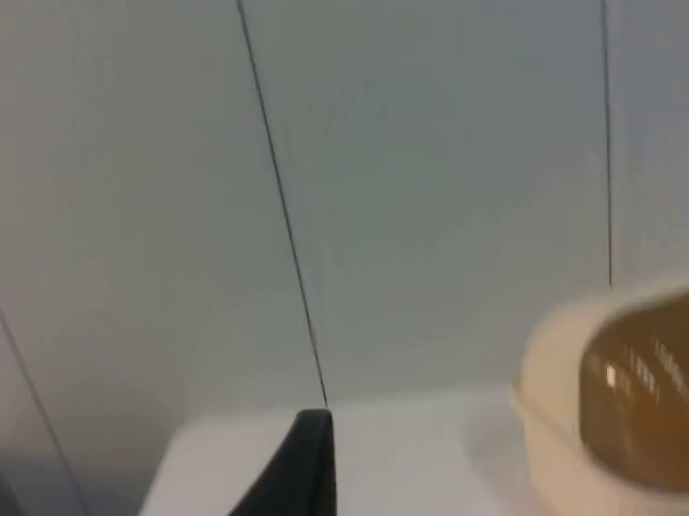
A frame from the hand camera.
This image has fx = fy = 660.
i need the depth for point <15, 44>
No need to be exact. 29 in
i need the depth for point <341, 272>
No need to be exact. 34 in
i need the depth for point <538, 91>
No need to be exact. 30 in
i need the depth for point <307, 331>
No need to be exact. 35 in
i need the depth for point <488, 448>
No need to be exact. 32 in
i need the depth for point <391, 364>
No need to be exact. 36 in
